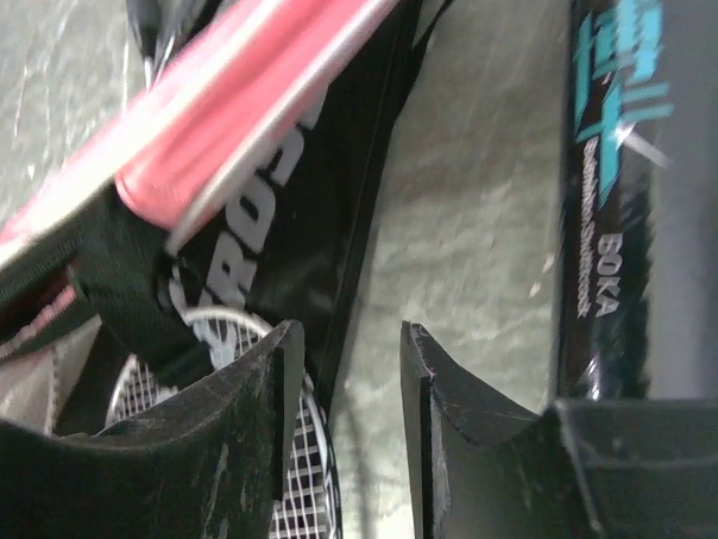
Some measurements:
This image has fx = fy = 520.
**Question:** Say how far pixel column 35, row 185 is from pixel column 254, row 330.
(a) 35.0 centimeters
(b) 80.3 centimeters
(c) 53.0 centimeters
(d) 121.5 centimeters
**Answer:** (a)

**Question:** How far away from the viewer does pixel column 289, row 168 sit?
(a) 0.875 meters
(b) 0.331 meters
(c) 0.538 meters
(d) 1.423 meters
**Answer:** (b)

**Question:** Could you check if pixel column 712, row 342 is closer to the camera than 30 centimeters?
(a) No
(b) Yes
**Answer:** (b)

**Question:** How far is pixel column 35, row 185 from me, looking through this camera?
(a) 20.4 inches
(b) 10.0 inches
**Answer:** (a)

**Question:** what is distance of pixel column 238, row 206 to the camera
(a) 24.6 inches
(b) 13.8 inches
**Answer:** (b)

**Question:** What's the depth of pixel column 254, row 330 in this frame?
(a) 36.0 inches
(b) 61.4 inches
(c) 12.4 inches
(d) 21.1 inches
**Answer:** (c)

